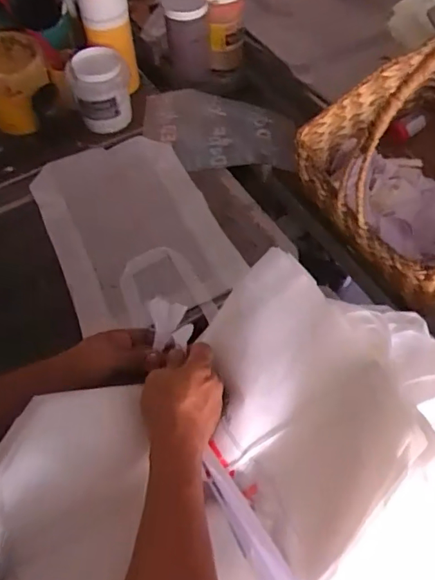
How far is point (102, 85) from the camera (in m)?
0.93
